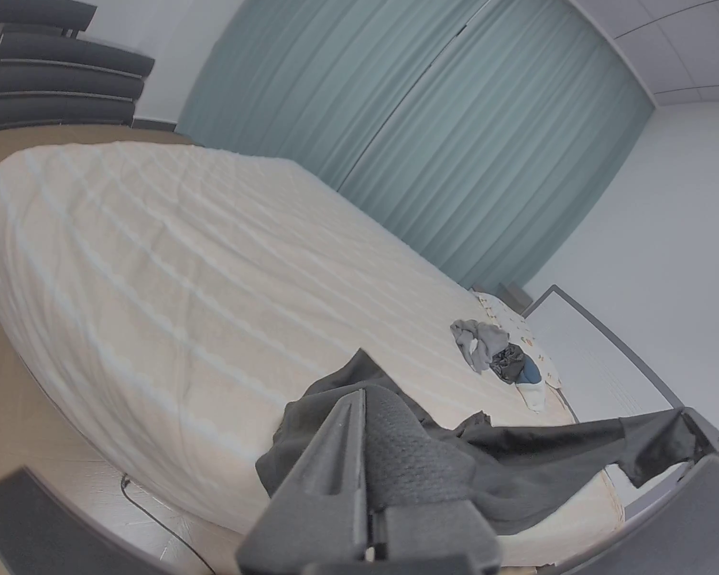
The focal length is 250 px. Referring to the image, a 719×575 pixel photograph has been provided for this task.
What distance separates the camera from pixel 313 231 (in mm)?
755

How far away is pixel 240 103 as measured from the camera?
151.9 cm

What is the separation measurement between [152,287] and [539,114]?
2228 mm

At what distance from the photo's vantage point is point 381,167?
1609 mm

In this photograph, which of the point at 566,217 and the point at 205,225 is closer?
the point at 205,225

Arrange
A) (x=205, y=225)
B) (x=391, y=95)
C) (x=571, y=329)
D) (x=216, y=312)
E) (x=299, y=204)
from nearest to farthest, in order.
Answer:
(x=216, y=312), (x=205, y=225), (x=299, y=204), (x=571, y=329), (x=391, y=95)

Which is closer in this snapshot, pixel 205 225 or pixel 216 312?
pixel 216 312

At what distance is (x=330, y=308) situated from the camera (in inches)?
19.83

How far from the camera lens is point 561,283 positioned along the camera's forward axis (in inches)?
58.69

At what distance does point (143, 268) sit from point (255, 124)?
1.84 meters

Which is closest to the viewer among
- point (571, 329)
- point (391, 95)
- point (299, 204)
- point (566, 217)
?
point (299, 204)

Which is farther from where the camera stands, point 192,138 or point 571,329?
point 192,138

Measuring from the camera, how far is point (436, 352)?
64.2cm

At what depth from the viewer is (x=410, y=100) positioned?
138.1cm

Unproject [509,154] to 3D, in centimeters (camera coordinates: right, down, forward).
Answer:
(106.7, -94.0, 143.3)

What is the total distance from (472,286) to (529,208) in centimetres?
77.9

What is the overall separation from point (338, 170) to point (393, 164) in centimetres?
39.8

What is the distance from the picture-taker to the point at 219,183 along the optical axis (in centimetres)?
59.8

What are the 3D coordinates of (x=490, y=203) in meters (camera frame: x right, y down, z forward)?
(0.956, -0.610, 1.609)

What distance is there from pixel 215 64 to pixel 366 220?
74.46 inches

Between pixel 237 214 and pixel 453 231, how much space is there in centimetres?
156.9

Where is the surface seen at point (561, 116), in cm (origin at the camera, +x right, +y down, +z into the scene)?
(148.5, -124.5, 123.6)

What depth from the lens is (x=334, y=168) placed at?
1657 millimetres
